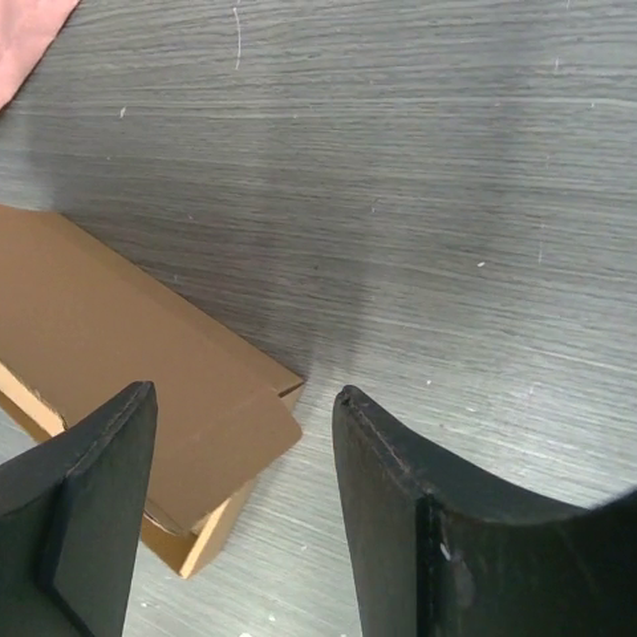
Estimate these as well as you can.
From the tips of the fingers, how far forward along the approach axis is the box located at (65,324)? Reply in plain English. Depth-wise, along the approach, the box lies in front of the fingers by 0.079 meters.
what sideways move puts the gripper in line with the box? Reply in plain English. Lining my fingers up with the box takes a sideways move of 0.078 meters left.
